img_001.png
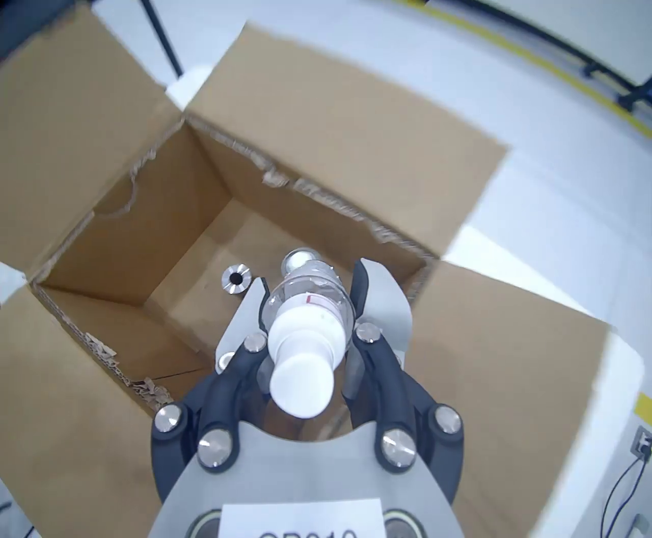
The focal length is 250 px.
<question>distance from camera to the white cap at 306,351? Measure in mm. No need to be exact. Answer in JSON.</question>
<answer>{"answer_mm": 67}</answer>
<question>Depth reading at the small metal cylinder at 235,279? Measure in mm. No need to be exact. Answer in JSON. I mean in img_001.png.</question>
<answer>{"answer_mm": 329}</answer>
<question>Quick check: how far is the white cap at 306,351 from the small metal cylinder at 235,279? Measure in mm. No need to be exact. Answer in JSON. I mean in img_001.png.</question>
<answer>{"answer_mm": 284}</answer>
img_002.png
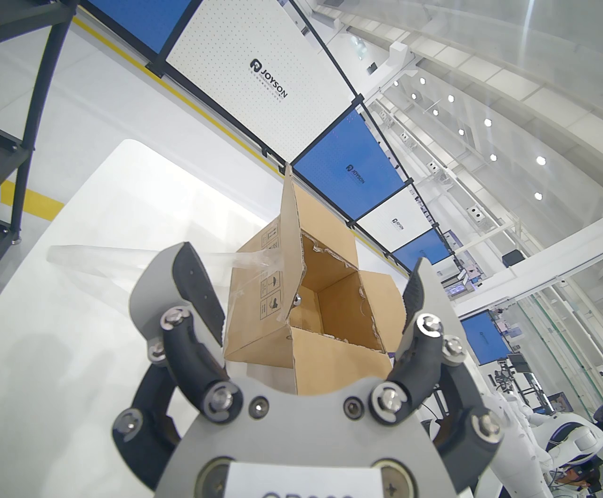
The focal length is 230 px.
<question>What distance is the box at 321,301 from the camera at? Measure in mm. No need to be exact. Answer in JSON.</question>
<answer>{"answer_mm": 683}</answer>
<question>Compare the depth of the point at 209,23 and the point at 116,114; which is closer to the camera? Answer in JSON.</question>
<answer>{"answer": "point at 116,114"}</answer>
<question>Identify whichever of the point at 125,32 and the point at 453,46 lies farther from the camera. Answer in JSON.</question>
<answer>{"answer": "point at 453,46"}</answer>
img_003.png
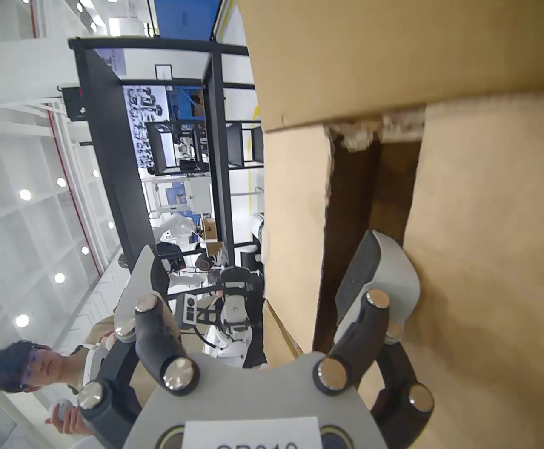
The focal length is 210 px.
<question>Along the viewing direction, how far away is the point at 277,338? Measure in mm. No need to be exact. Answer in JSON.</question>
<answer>{"answer_mm": 269}</answer>
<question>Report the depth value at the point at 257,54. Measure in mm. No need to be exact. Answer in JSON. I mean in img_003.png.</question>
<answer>{"answer_mm": 168}</answer>
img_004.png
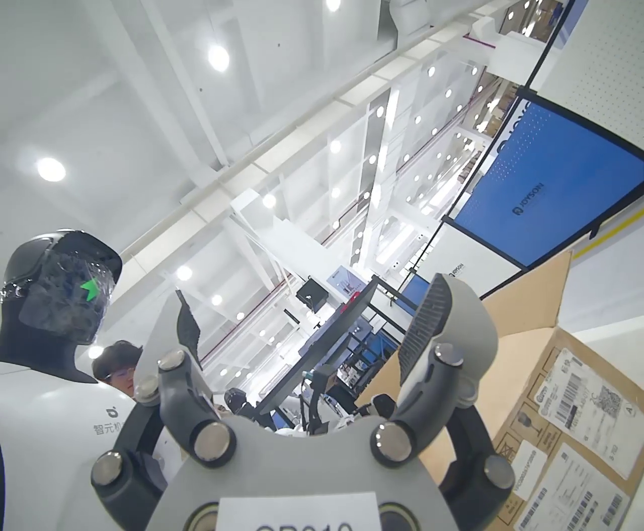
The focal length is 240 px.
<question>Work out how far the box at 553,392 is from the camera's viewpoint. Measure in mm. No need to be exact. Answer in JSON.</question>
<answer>{"answer_mm": 239}</answer>
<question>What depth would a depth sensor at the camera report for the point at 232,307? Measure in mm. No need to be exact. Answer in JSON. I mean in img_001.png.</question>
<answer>{"answer_mm": 354}</answer>
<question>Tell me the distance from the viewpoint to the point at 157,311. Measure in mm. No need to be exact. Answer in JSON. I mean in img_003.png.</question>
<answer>{"answer_mm": 73}</answer>
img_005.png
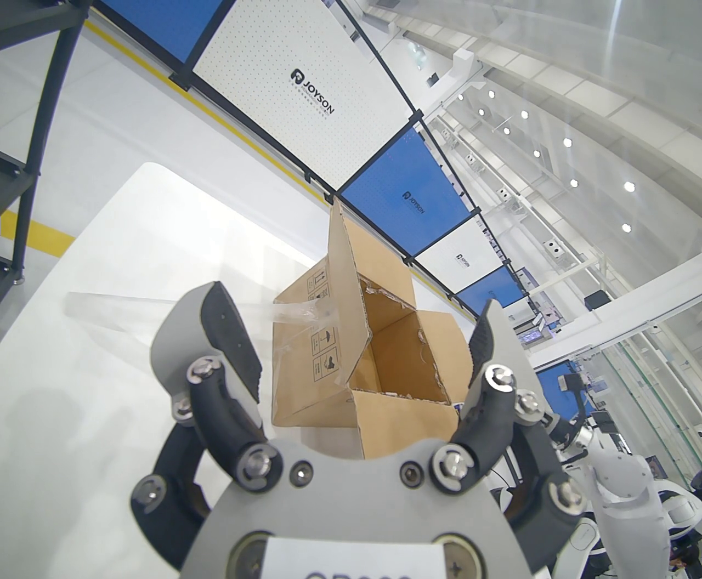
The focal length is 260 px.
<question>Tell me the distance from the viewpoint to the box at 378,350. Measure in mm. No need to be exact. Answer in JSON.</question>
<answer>{"answer_mm": 672}</answer>
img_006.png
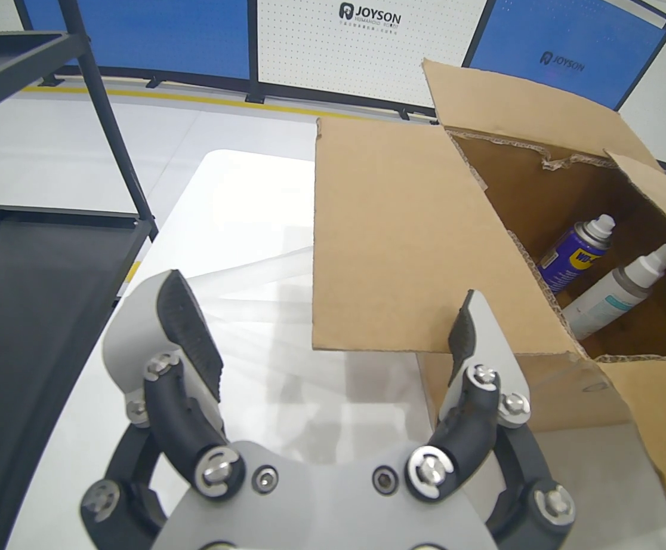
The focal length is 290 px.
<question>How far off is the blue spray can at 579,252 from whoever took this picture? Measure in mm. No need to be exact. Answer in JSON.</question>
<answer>{"answer_mm": 311}</answer>
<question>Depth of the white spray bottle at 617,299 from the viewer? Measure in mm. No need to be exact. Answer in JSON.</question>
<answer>{"answer_mm": 274}</answer>
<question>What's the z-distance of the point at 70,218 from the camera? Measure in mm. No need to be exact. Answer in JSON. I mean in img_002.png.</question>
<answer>{"answer_mm": 317}</answer>
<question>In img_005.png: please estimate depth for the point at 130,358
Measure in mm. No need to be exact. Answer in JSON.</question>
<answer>{"answer_mm": 300}</answer>
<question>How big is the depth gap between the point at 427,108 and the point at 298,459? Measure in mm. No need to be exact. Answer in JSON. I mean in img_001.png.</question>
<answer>{"answer_mm": 175}</answer>
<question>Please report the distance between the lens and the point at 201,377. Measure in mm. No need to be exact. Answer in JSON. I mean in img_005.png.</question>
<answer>{"answer_mm": 77}</answer>
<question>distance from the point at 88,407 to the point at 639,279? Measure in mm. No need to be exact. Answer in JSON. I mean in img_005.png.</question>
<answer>{"answer_mm": 7070}</answer>
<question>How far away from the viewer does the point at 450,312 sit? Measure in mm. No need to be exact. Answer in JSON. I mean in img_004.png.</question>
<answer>{"answer_mm": 81}</answer>
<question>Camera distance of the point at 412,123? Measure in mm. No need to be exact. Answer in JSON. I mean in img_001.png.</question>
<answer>{"answer_mm": 231}</answer>
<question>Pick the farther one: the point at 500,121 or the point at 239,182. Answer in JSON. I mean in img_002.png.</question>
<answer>{"answer": "point at 500,121"}</answer>
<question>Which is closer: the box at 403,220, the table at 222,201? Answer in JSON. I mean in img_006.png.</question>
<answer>{"answer": "box"}</answer>
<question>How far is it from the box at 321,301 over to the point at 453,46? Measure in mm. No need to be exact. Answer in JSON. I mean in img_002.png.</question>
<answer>{"answer_mm": 6829}</answer>
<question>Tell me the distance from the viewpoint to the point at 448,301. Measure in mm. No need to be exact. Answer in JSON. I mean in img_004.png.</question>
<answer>{"answer_mm": 85}</answer>
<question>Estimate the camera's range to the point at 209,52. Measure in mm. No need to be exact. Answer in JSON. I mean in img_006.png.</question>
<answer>{"answer_mm": 1949}</answer>
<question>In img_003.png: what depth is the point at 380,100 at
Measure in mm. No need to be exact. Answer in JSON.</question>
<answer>{"answer_mm": 80}</answer>
